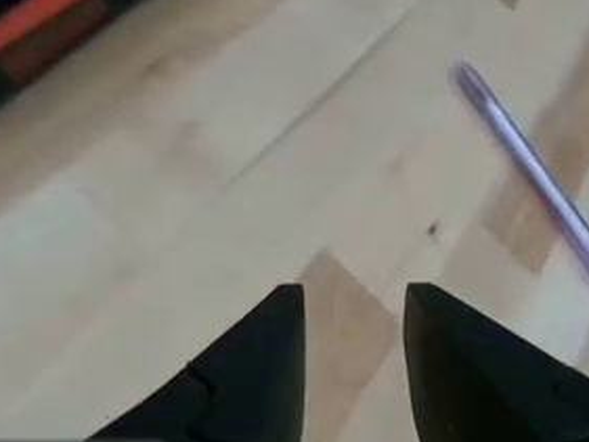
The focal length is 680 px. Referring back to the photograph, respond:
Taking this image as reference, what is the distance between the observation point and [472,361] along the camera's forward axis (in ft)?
0.252

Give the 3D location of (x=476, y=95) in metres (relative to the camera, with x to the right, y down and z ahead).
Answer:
(0.096, -0.067, 0.356)

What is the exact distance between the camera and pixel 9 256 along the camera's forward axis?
0.213 m

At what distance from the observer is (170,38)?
277 millimetres

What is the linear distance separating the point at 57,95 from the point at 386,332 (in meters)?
0.152

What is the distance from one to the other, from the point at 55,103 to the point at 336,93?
125 millimetres

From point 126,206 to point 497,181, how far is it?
0.187 meters

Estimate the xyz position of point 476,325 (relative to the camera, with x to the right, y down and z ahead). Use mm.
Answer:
(24, 14, 88)

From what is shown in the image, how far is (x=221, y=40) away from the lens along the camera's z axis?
289 mm

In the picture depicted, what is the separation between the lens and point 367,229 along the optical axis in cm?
28.4

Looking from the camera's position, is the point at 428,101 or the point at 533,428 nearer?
the point at 533,428

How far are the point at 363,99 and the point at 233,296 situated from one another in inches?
4.82

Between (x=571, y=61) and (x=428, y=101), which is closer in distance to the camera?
(x=428, y=101)

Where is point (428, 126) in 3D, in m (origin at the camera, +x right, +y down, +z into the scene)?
(0.065, -0.046, 0.328)

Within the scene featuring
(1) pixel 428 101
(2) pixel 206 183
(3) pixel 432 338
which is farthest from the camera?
(1) pixel 428 101

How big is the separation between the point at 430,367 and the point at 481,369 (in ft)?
0.048

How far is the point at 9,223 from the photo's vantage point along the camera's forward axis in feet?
0.713

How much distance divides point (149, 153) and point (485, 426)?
19.8 centimetres

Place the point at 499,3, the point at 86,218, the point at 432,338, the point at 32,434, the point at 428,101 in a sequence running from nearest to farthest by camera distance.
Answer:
1. the point at 432,338
2. the point at 32,434
3. the point at 86,218
4. the point at 428,101
5. the point at 499,3

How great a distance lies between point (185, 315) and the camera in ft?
0.761

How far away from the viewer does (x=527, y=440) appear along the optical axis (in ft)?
0.207

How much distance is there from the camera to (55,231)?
223 millimetres

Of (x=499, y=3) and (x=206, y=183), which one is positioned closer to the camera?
(x=206, y=183)
